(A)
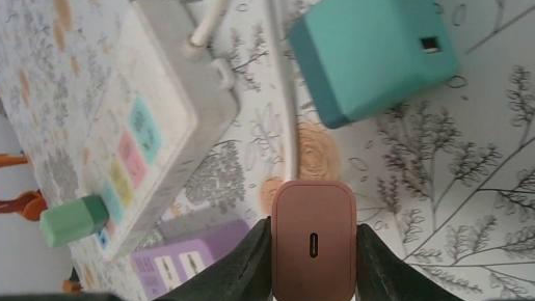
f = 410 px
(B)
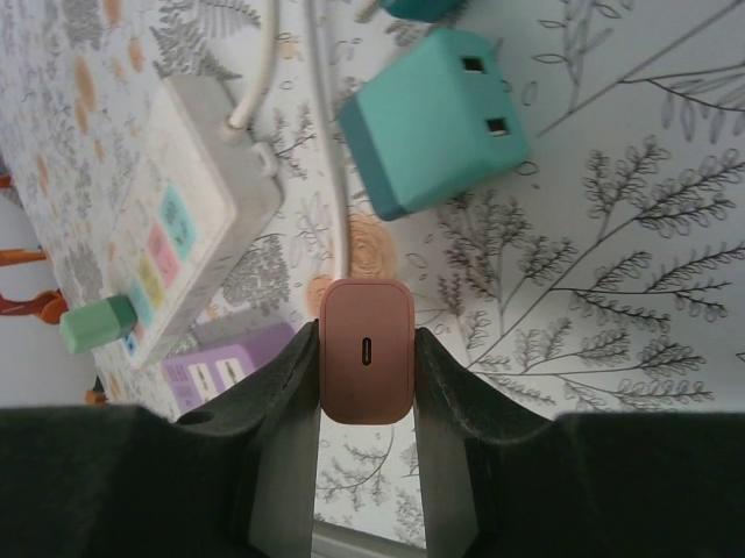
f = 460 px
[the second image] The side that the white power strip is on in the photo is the left.
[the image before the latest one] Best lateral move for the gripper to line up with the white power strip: left.
